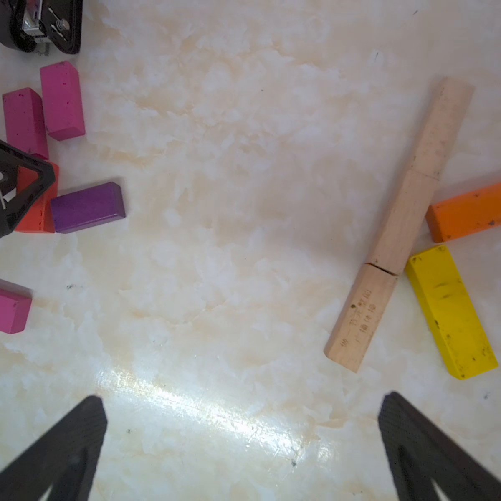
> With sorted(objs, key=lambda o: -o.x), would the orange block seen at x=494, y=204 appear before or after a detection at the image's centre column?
Before.
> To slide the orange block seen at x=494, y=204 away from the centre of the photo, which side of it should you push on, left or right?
Left.
